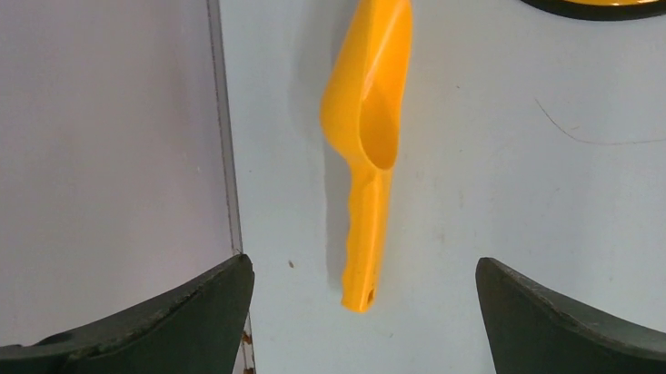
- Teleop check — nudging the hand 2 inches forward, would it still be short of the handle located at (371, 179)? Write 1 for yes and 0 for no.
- 1
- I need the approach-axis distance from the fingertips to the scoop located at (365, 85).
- 4.5 inches.
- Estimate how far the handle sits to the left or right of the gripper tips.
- 0.2 inches to the right.
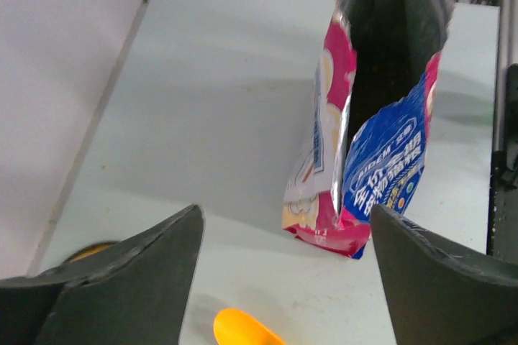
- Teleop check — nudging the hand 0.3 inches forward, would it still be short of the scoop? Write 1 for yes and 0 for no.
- 1
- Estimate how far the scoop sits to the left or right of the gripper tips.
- 2.6 inches to the left.
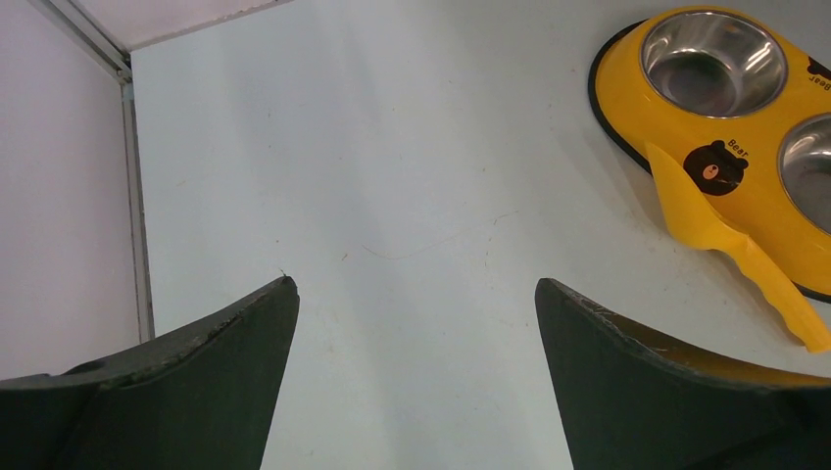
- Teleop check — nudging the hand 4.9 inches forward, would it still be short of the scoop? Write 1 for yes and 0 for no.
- 1
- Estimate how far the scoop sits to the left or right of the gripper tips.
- 9.9 inches to the right.
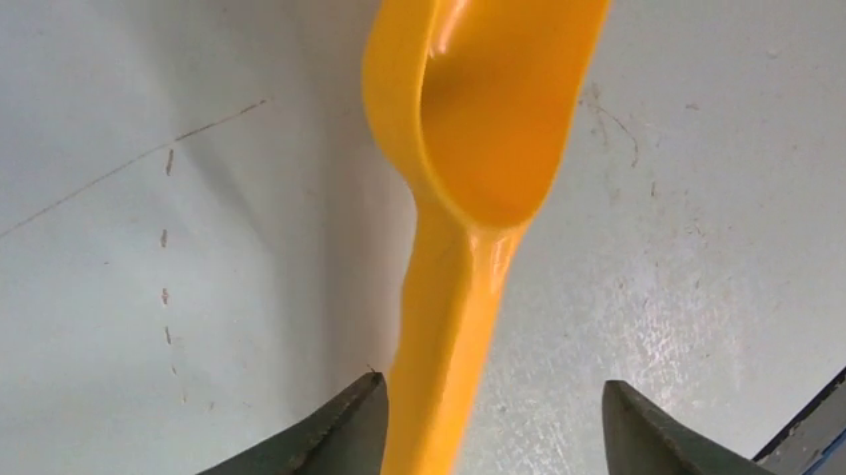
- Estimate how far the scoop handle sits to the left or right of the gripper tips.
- 0.6 inches to the left.
